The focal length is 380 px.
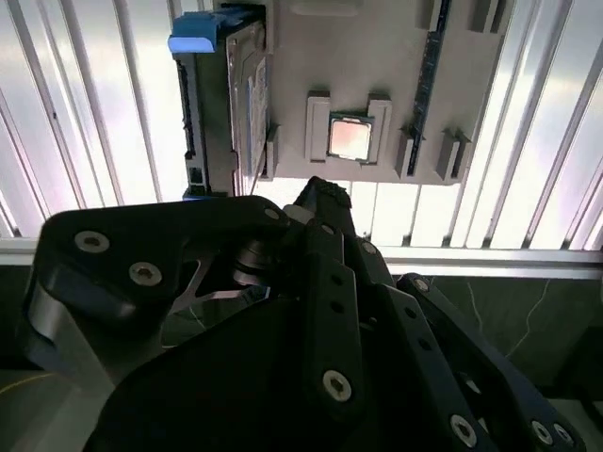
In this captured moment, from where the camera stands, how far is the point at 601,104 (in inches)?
11.75

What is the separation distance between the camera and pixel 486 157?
32.6cm

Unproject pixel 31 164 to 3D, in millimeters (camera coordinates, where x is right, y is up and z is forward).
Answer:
(-248, 56, 342)

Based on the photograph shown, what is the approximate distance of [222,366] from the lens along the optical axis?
0.07 m

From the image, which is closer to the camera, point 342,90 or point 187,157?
point 187,157

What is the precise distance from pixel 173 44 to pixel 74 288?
10.2cm

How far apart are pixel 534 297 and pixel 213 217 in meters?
1.60

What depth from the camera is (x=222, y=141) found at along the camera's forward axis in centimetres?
16.3

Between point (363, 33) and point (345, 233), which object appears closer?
point (345, 233)

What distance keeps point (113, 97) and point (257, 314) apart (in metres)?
0.30

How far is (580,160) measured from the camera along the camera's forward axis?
324 millimetres

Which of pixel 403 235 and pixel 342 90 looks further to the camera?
pixel 403 235

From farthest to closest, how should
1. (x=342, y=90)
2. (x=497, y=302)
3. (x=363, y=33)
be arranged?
(x=497, y=302), (x=342, y=90), (x=363, y=33)

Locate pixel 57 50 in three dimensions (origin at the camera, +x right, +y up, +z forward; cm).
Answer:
(-18.9, 13.6, 28.9)

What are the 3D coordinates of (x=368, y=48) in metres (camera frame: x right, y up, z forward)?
(0.051, 0.130, 0.274)

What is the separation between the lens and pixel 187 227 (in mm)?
90

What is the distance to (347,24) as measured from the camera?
26.7 centimetres

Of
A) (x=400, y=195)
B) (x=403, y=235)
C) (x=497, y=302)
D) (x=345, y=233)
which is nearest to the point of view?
(x=345, y=233)

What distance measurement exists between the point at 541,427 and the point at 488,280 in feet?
4.91

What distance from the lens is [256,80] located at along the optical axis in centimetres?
21.5

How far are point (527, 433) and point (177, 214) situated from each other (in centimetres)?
9.2

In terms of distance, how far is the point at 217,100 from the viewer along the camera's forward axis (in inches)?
6.05

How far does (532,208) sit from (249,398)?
37.1 centimetres
